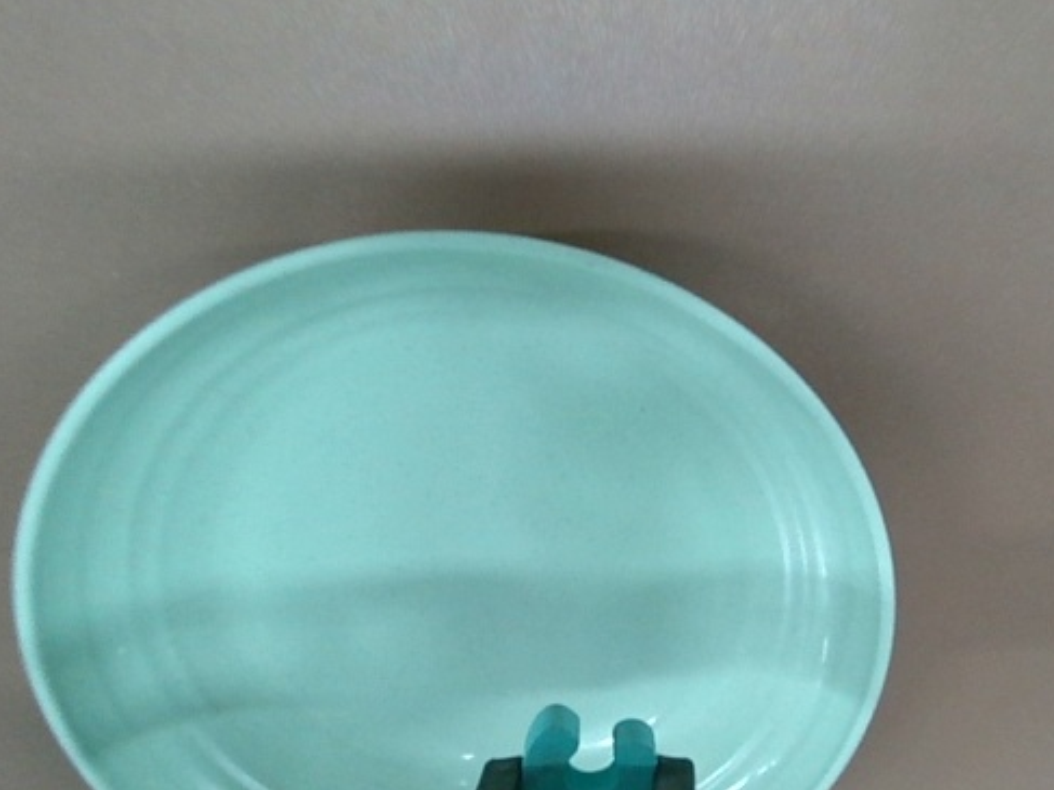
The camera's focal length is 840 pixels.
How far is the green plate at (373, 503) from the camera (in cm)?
18.2
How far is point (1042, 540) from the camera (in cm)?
22.5
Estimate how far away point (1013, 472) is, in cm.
21.6
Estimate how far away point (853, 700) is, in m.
0.21
